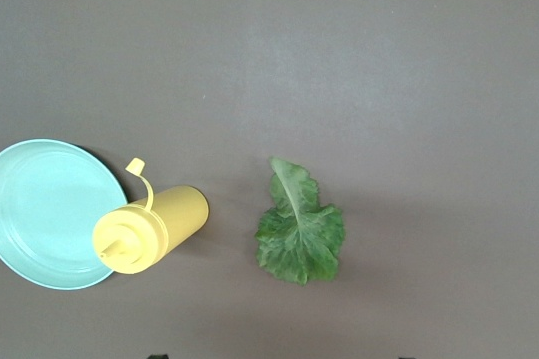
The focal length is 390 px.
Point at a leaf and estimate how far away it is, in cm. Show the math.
Location: (300, 235)
Opposite edges: (290, 281), (311, 178)
Size in pixels = √((311 − 290)² + (281 − 178)²) = 105 px
True size ≈ 14.2 cm
Depth = focal length × true size / size in pixels = 390 × 14.2 / 105 = 52.7 cm
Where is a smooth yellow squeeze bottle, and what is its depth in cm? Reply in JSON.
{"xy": [140, 232], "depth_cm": 35.2}
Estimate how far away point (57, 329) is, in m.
0.562
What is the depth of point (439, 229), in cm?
51.0
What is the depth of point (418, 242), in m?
0.515
